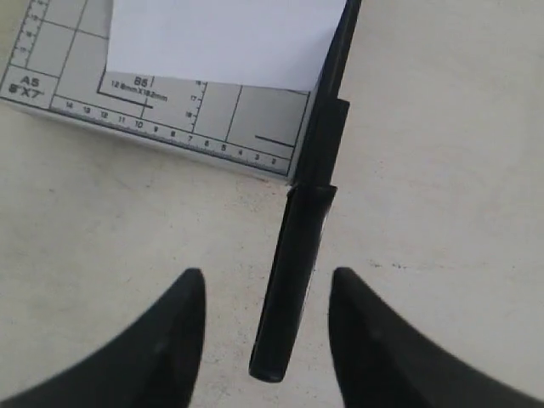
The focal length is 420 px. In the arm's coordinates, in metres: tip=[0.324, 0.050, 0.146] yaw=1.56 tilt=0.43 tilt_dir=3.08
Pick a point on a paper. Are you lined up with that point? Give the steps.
Paper: at (256, 42)
Where the gripper would land: (259, 250)
Gap right in the image: about -0.005 m
Gap up in the image: about 0.126 m
Image right, in the arm's axes = (cos(yaw), sin(yaw)) = (cos(1.56), sin(1.56)) = (0.011, 1.000)
Image up, in the arm's axes = (-sin(yaw), cos(yaw)) = (-1.000, 0.011)
Move = gap right * image right + gap up * image up = -0.005 * (0.011, 1.000) + 0.126 * (-1.000, 0.011) = (-0.126, -0.004) m
Goal = tip + move = (0.324, 0.050) + (-0.126, -0.004) = (0.198, 0.046) m
Length of the move = sqrt((-0.126)^2 + (-0.004)^2) = 0.126 m
Lined up (within 0.02 m)? 0.126 >= 0.02, so no
